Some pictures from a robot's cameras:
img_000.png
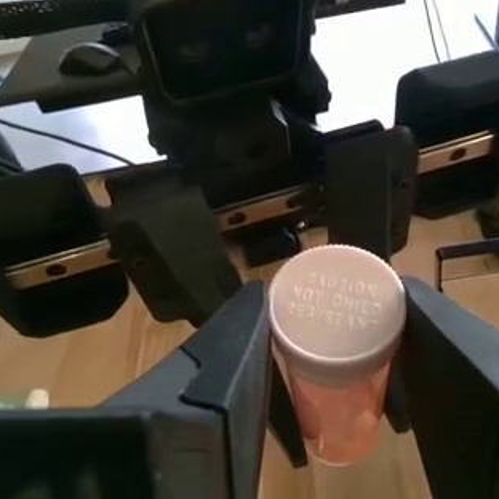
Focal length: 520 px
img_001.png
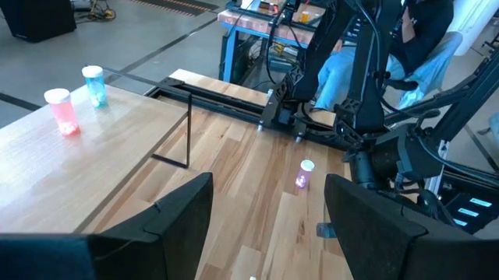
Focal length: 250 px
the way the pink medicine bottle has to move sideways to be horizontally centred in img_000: left.
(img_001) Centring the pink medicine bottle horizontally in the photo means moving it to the right.
